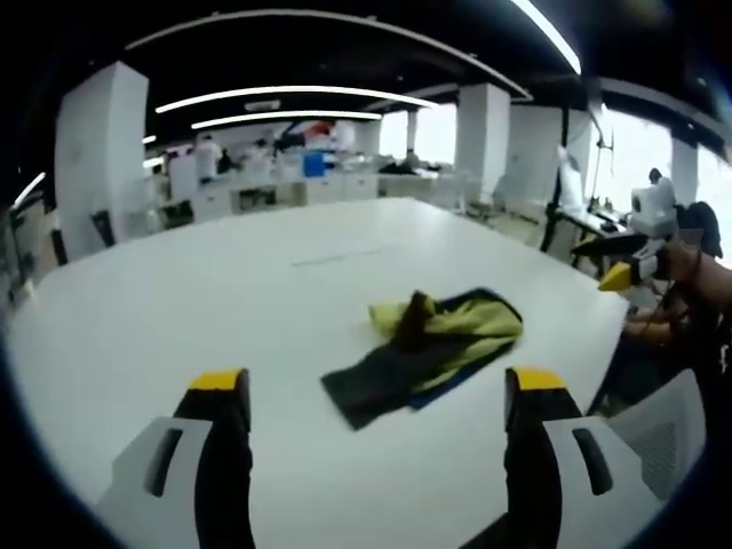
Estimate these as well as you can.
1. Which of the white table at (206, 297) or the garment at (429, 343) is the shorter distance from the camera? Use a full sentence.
Comparing the white table at (206, 297) and the garment at (429, 343), the smaller distance from the camera belongs to the garment.
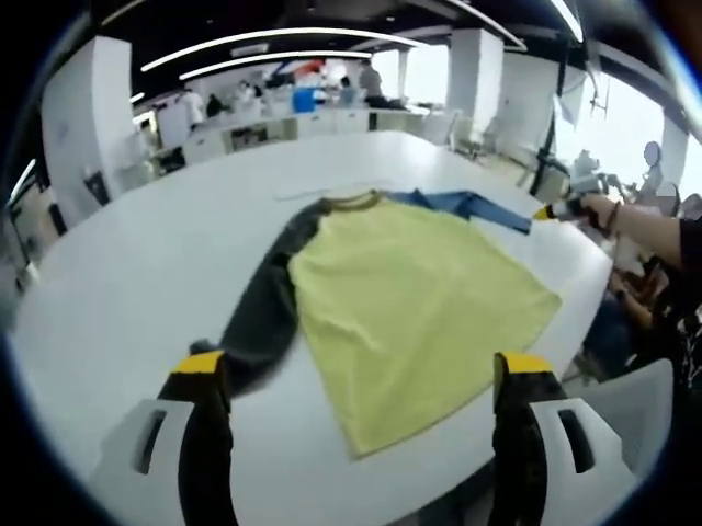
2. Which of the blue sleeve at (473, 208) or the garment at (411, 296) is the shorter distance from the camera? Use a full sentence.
Comparing the blue sleeve at (473, 208) and the garment at (411, 296), the smaller distance from the camera belongs to the garment.
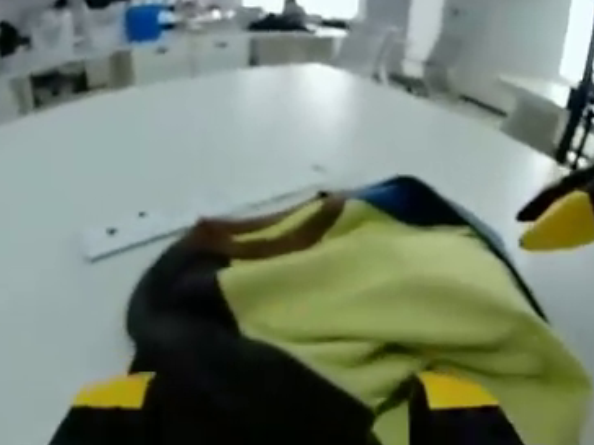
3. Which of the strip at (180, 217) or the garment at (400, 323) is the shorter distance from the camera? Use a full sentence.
Comparing the strip at (180, 217) and the garment at (400, 323), the smaller distance from the camera belongs to the garment.
